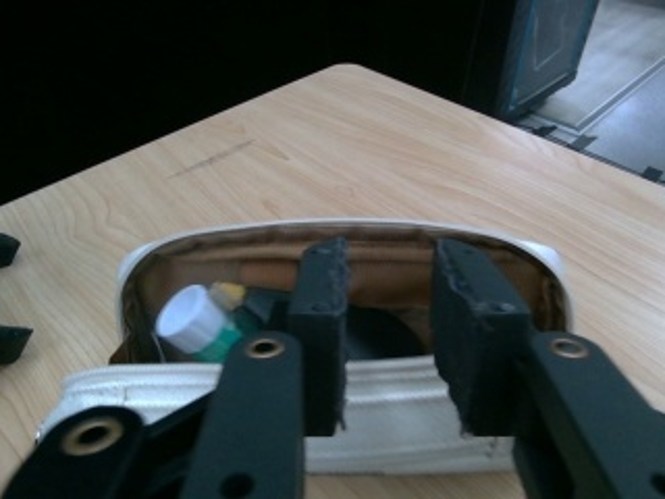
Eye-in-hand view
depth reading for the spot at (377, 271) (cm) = 19
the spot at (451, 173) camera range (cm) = 39
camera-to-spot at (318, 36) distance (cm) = 131
